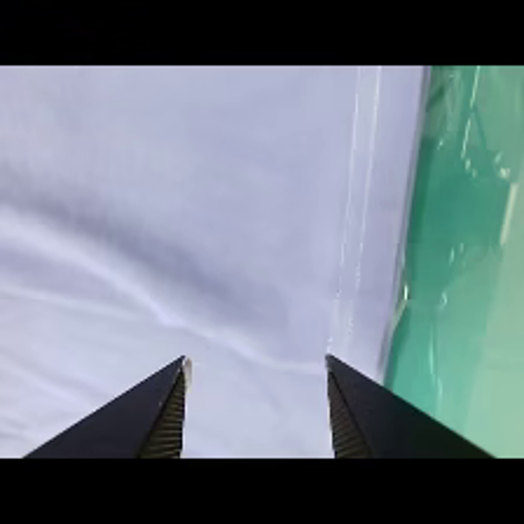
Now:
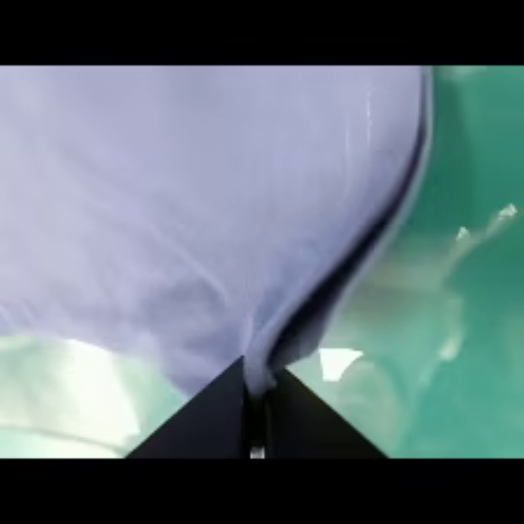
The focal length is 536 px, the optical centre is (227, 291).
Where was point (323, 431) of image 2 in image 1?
on the gripper
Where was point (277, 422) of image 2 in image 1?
on the gripper
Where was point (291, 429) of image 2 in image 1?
on the gripper
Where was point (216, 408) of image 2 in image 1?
on the gripper
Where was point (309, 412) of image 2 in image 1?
on the gripper
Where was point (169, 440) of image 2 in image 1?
on the gripper
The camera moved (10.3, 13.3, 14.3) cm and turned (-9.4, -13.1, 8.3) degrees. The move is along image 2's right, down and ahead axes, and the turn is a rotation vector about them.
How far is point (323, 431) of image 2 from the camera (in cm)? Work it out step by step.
Match in image 1: it moves with the camera, so can't triangulate
Depth by eye ≈ 11.4 cm
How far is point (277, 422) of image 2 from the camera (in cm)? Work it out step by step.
Match in image 1: it moves with the camera, so can't triangulate
Depth by eye ≈ 12.2 cm
